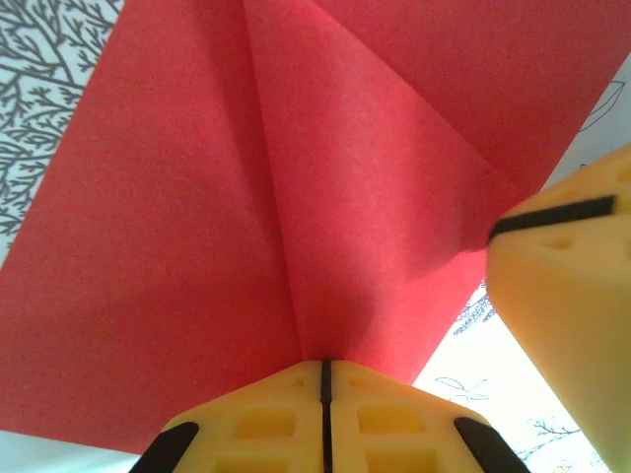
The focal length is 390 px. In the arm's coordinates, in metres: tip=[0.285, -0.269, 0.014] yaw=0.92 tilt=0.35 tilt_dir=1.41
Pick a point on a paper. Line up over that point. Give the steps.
Paper: pixel (197, 246)
Going straight down, the gripper lands at: (325, 375)
Gap right in the picture: about -0.026 m
Gap up in the picture: about 0.036 m
Picture right, in the arm's axes = (cos(yaw), sin(yaw)) = (cos(0.92), sin(0.92)) = (0.606, 0.796)
Picture up, in the arm's axes = (-sin(yaw), cos(yaw)) = (-0.796, 0.606)
Move = gap right * picture right + gap up * picture up = -0.026 * (0.606, 0.796) + 0.036 * (-0.796, 0.606) = (-0.044, 0.001) m
New position = tip + move = (0.285, -0.269) + (-0.044, 0.001) = (0.241, -0.268) m
Length of the move = sqrt((-0.044)^2 + 0.001^2) = 0.044 m
Lined up to begin with (within 0.02 m)? 0.044 >= 0.02, so no
